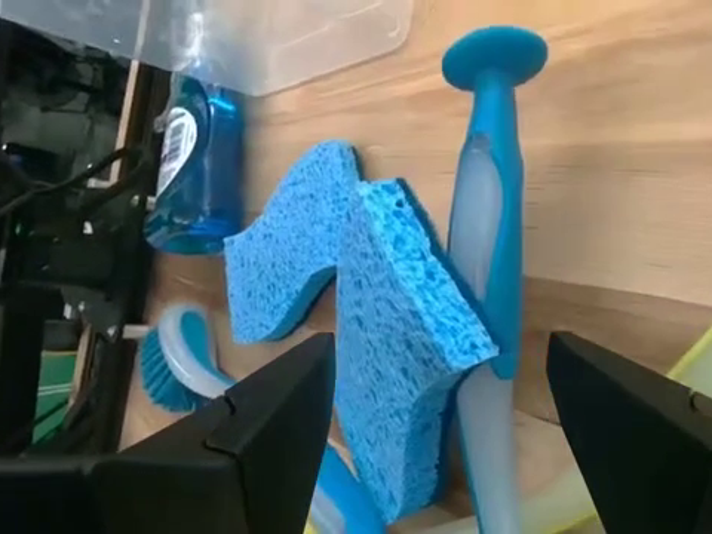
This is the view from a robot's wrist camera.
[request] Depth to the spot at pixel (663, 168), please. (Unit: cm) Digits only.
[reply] 12.6
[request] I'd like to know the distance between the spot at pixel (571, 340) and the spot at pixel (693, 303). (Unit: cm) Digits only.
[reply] 4.9
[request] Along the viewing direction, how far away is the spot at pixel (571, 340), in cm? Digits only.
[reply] 9.5
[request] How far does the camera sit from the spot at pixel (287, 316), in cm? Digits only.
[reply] 23.7
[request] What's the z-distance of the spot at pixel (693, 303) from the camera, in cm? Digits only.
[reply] 11.7
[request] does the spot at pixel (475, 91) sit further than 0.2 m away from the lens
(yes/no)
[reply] no
